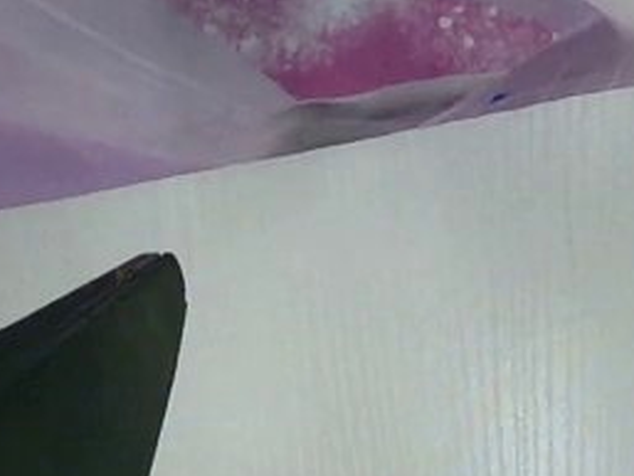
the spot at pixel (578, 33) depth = 20.3 cm
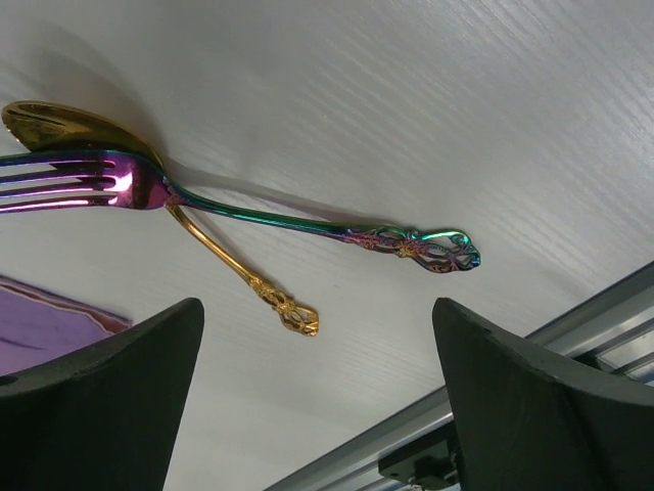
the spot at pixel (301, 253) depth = 18.9 cm
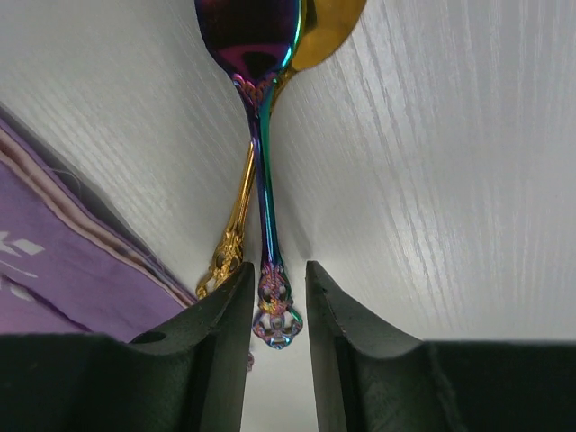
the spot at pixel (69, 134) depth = 11.0 cm
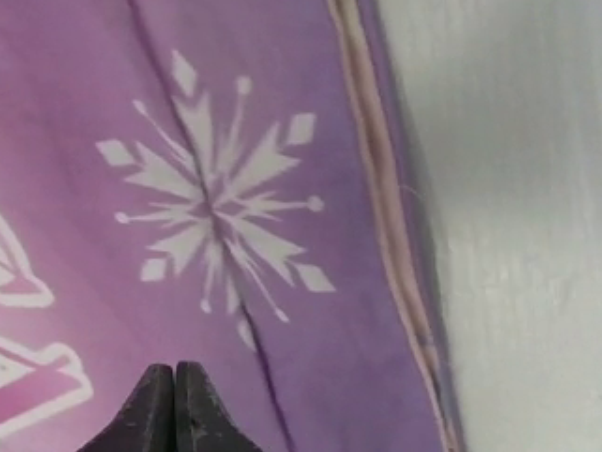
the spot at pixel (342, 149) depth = 16.9 cm
